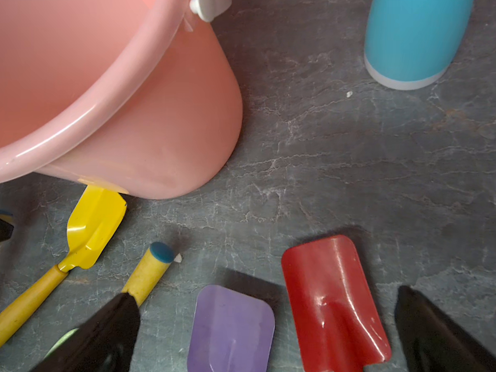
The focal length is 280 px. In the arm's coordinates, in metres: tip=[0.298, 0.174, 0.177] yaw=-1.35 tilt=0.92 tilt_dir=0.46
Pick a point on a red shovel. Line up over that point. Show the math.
Red shovel: at (343, 342)
Spot straight below the gripper: (320, 294)
Error right in the image: about 0.016 m
Error up in the image: about -0.031 m
Image right, in the arm's axes = (cos(yaw), sin(yaw)) = (cos(-1.35), sin(-1.35)) = (0.219, -0.976)
Image up, in the arm's axes = (-sin(yaw), cos(yaw)) = (0.976, 0.219)
Move = error right * image right + error up * image up = 0.016 * (0.219, -0.976) + (-0.031) * (0.976, 0.219) = (-0.027, -0.022) m
Goal = tip + move = (0.298, 0.174) + (-0.027, -0.022) = (0.271, 0.152) m
Distance to move = sqrt((-0.027)^2 + (-0.022)^2) = 0.035 m
Lined up already (within 0.02 m)? 0.035 >= 0.02, so no
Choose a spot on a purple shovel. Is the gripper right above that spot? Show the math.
Purple shovel: at (233, 319)
Spot straight below the gripper: (320, 294)
Error right in the image: about -0.075 m
Error up in the image: about -0.019 m
Image right, in the arm's axes = (cos(yaw), sin(yaw)) = (cos(-1.35), sin(-1.35)) = (0.219, -0.976)
Image up, in the arm's axes = (-sin(yaw), cos(yaw)) = (0.976, 0.219)
Move = error right * image right + error up * image up = -0.075 * (0.219, -0.976) + (-0.019) * (0.976, 0.219) = (-0.035, 0.069) m
Goal = tip + move = (0.298, 0.174) + (-0.035, 0.069) = (0.263, 0.243) m
Distance to move = sqrt((-0.035)^2 + 0.069^2) = 0.077 m
Lined up (within 0.02 m)? 0.077 >= 0.02, so no
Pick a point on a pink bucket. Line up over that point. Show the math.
Pink bucket: at (74, 79)
Spot straight below the gripper: (320, 294)
Error right in the image: about -0.217 m
Error up in the image: about 0.179 m
Image right, in the arm's axes = (cos(yaw), sin(yaw)) = (cos(-1.35), sin(-1.35)) = (0.219, -0.976)
Image up, in the arm's axes = (-sin(yaw), cos(yaw)) = (0.976, 0.219)
Move = error right * image right + error up * image up = -0.217 * (0.219, -0.976) + 0.179 * (0.976, 0.219) = (0.127, 0.251) m
Goal = tip + move = (0.298, 0.174) + (0.127, 0.251) = (0.425, 0.425) m
Distance to move = sqrt(0.127^2 + 0.251^2) = 0.281 m
Lined up already (within 0.02 m)? 0.281 >= 0.02, so no
